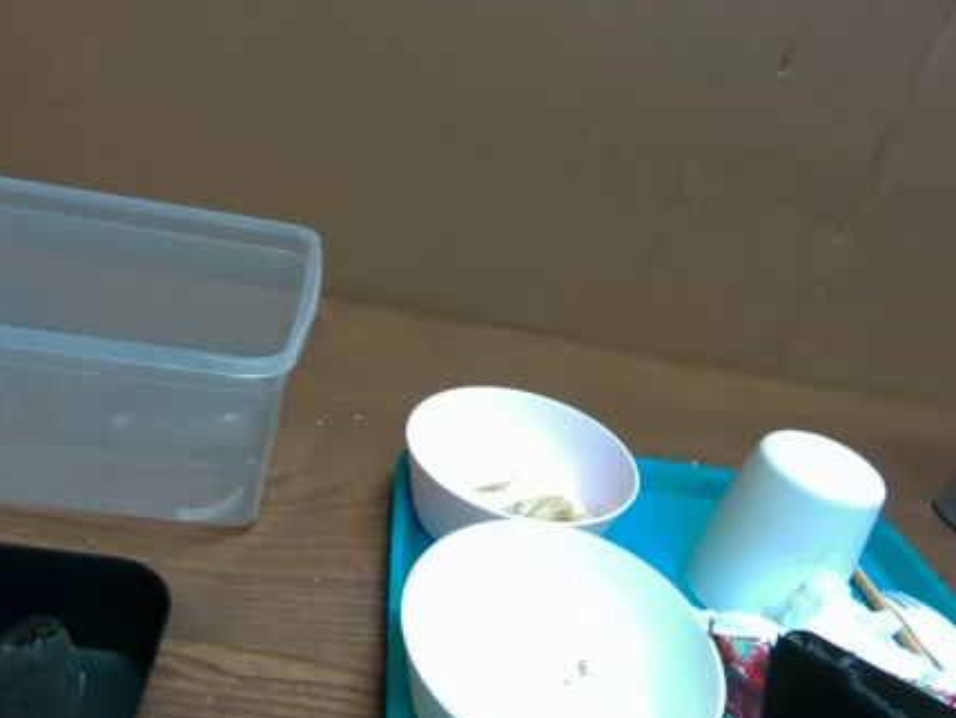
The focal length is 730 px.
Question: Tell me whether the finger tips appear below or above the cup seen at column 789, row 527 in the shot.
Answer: below

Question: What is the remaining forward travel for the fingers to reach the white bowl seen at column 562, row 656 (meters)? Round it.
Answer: 0.16 m

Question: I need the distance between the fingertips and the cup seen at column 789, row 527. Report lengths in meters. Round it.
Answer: 0.29 m

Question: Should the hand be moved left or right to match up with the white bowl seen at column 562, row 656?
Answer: right

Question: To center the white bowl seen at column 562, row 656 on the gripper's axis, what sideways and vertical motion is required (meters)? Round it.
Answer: right by 0.06 m; down by 0.16 m

